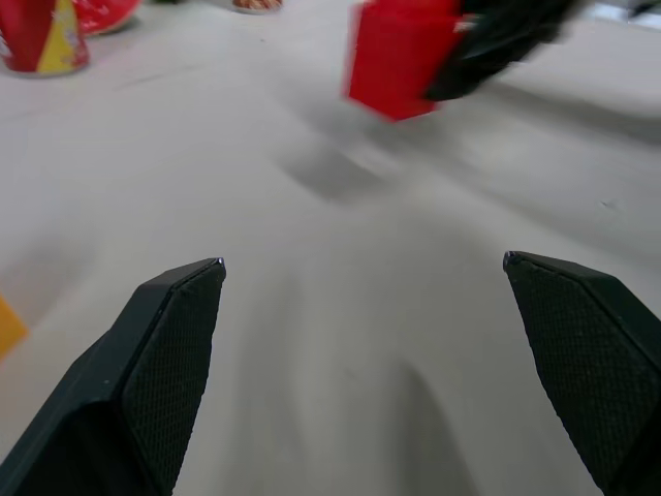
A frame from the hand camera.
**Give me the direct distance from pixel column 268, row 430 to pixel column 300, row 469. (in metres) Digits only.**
0.014

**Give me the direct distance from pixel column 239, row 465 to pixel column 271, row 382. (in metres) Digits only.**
0.026

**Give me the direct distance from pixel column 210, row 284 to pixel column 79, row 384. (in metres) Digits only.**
0.038

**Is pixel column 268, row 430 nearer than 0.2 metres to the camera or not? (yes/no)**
yes

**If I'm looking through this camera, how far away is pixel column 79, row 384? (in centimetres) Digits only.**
5.7

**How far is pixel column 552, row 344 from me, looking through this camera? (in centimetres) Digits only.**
8.2

